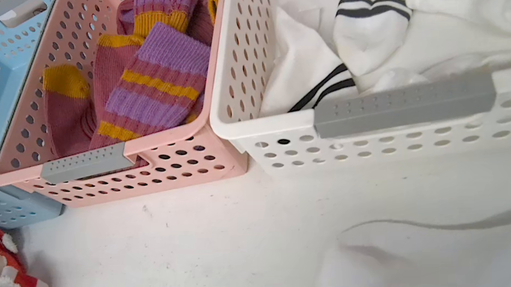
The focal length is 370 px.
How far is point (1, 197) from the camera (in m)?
0.326
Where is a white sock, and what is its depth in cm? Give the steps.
Location: (312, 77)
Edges: (275, 62), (350, 75)
Size in the image = √((350 - 275)² + (75 - 62)²) = 76 px
Real size ≈ 5.8 cm
Distance from the camera = focal length · real size / size in the image = 370 · 5.8 / 76 = 28.2 cm
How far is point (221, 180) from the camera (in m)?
0.306
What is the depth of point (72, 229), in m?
0.362
